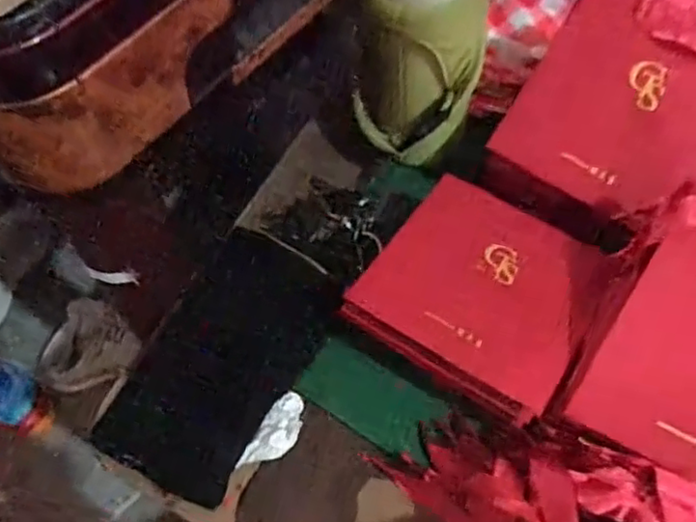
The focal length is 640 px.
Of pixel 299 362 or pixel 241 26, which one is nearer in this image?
pixel 241 26

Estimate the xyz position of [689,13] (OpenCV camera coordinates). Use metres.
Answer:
(0.225, -0.159, 0.460)

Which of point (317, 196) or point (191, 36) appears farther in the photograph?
point (317, 196)

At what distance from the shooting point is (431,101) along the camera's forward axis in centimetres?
49.9

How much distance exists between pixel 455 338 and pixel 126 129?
0.227m

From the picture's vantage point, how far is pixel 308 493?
1.398 ft

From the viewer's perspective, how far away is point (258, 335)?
48.0 cm

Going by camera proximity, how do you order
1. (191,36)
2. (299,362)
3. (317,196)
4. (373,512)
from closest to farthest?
(191,36)
(373,512)
(299,362)
(317,196)

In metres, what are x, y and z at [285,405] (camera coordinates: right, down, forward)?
(-0.044, 0.103, 0.440)

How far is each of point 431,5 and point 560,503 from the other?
0.316m

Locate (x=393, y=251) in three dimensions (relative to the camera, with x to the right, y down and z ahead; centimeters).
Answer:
(3.0, -0.4, 44.1)

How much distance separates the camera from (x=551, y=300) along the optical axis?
424 mm

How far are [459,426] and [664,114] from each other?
0.253 metres

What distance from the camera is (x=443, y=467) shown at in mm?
418

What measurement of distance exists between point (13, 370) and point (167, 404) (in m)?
0.499

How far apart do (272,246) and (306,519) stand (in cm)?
20.5

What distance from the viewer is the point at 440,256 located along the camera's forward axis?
44.5cm

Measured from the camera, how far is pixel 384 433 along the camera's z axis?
0.440 meters

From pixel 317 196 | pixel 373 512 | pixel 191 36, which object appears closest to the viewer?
pixel 191 36

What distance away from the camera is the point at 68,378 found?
2.958ft

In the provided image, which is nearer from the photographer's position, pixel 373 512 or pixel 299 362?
pixel 373 512

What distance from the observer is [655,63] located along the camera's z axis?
1.515 ft

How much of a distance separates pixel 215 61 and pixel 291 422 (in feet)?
0.766
